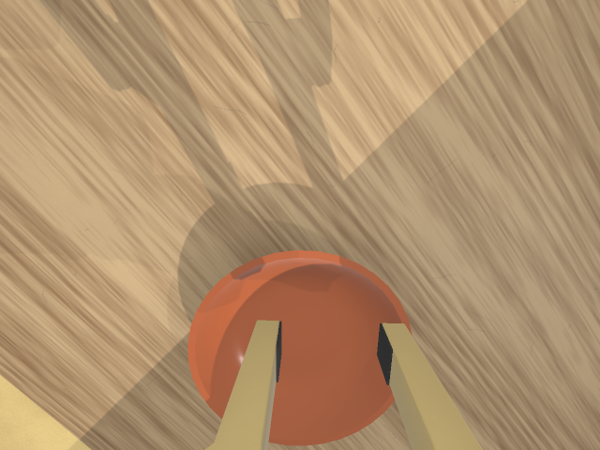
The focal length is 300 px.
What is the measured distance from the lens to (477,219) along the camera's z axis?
0.14 m

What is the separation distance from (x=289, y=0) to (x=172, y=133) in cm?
6.8

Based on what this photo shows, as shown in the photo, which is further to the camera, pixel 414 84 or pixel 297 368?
pixel 297 368

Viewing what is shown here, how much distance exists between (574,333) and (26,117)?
26.5 centimetres

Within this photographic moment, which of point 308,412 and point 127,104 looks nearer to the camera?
point 127,104

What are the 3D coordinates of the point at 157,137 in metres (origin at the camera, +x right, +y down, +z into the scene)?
(-0.059, -0.036, 0.124)

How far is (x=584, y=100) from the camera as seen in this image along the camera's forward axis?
0.12m

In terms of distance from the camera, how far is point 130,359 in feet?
0.49

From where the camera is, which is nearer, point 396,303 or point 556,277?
point 396,303

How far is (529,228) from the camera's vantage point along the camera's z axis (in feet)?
0.45

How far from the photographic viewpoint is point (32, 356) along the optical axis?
14.8cm

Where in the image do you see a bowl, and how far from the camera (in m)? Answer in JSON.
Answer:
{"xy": [315, 341], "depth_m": 0.144}

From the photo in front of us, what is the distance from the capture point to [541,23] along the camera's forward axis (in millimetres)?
116

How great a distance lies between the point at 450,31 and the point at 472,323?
12.9cm

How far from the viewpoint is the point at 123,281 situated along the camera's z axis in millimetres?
139

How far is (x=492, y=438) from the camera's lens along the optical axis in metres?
0.16

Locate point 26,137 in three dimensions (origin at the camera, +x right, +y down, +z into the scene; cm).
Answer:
(-11.1, -3.6, 12.3)

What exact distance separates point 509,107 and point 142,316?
18.5cm
